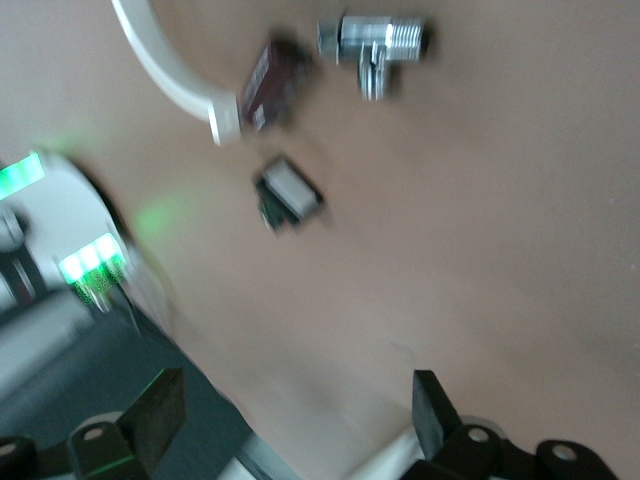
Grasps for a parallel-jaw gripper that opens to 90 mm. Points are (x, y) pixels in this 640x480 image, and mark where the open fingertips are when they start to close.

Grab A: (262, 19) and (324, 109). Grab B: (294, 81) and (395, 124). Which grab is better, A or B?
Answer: A

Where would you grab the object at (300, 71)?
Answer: [[241, 67], [330, 108]]

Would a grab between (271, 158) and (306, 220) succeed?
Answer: Yes

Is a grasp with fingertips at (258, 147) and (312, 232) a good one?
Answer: Yes

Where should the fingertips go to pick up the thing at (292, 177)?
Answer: [[261, 158], [314, 226]]

